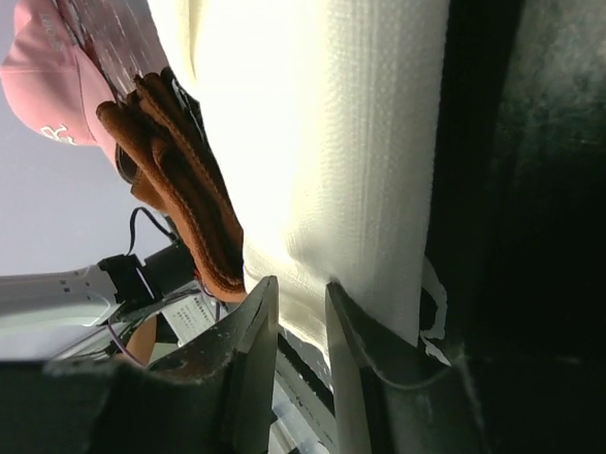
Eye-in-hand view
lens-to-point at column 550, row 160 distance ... 2.3 inches
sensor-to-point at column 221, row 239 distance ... 8.7 inches
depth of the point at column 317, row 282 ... 5.3 inches
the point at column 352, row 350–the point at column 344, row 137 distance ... 1.8 inches
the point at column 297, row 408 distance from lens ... 16.7 inches
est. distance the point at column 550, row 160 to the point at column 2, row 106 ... 32.4 inches
